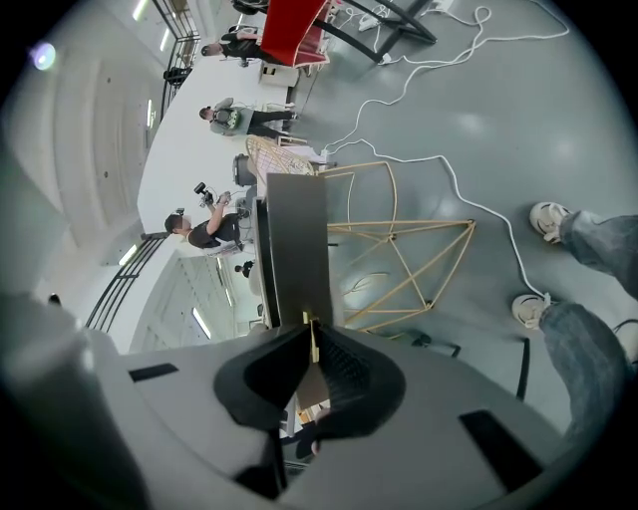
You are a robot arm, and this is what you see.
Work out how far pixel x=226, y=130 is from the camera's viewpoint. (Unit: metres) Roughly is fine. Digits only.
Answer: 1.87
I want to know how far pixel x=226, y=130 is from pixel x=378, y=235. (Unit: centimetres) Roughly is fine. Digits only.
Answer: 285
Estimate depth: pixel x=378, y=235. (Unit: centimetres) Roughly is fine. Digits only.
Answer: 85
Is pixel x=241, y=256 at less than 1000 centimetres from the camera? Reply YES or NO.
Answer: YES
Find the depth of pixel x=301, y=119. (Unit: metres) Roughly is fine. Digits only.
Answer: 1.90
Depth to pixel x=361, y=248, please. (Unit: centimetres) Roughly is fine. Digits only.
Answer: 101
